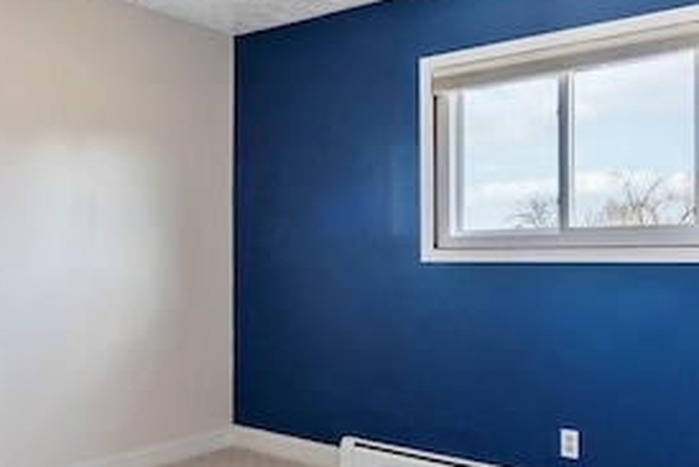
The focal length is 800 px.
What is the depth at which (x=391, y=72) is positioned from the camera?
13.4 feet

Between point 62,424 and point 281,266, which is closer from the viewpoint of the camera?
point 62,424

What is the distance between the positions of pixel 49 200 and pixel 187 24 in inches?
53.8

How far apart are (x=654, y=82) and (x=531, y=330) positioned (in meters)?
1.15

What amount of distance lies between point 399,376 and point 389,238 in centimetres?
69

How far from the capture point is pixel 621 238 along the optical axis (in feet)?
11.2

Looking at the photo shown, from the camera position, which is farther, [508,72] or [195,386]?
[195,386]

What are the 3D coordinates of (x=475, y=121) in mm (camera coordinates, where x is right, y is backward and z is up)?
(591, -3930, 539)

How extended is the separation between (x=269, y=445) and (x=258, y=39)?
232 cm

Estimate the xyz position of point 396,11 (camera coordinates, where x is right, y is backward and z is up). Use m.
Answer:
(0.22, -4.07, 1.11)

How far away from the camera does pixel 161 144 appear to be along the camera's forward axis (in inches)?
166

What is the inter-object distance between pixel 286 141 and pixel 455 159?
3.32 feet

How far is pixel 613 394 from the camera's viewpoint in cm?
338

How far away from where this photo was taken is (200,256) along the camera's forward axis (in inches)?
176

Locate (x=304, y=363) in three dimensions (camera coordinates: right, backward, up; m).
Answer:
(-0.26, -4.35, -0.71)

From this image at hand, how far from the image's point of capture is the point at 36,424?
3.53m

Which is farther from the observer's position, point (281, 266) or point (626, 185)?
point (281, 266)

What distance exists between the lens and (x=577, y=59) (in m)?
3.50

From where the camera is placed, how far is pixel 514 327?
3.65 meters

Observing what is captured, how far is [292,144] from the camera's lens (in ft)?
14.5

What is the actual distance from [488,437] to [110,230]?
2.07 metres
